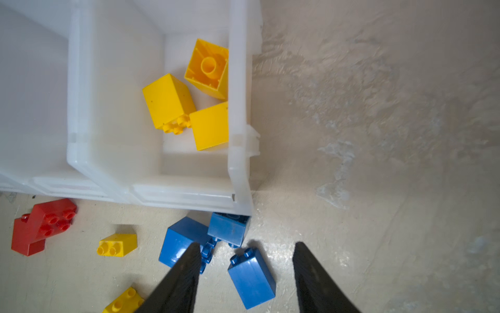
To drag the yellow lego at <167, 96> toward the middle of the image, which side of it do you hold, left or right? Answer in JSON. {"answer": "right"}
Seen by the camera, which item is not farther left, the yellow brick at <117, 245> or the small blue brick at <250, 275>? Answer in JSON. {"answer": "the small blue brick"}
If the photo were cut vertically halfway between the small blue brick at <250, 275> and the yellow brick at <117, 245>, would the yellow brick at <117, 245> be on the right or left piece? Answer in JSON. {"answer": "left"}
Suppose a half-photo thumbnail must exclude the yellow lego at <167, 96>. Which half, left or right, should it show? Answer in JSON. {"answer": "right"}
